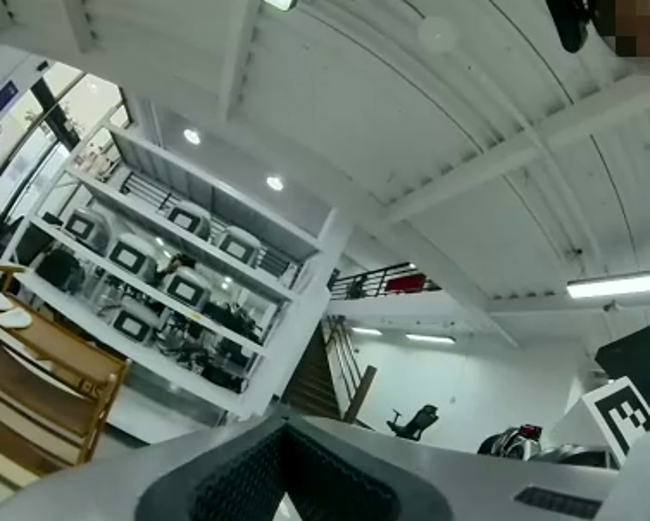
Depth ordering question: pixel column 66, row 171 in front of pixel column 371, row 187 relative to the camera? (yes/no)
Yes.

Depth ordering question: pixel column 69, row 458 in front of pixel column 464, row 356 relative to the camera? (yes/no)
Yes.

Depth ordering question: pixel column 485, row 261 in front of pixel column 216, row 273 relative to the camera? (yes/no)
No.

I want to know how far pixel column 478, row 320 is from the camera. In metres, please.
4.15

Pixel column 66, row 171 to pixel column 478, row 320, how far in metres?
5.46

